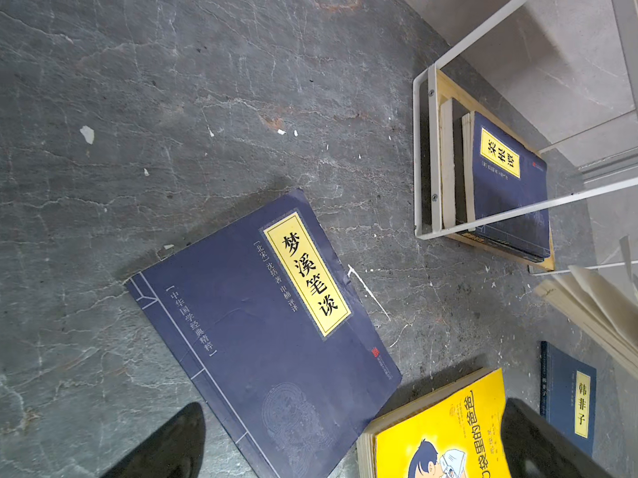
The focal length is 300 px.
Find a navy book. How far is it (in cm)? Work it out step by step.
Pixel: (253, 307)
Opposite edges: (211, 235), (354, 442)
Apparent size = sqrt((354 - 211)^2 + (442 - 235)^2) = 252 px
Real size ≈ 18.6 cm
Distance = focal length * real size / apparent size = 300 * 18.6 / 252 = 22.1 cm
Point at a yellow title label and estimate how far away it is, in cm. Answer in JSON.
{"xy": [582, 380], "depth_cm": 50.7}
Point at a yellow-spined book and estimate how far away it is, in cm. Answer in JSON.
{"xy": [433, 471], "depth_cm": 28.3}
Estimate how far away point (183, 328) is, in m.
0.187
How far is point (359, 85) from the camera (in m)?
0.332
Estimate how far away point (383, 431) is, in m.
0.248
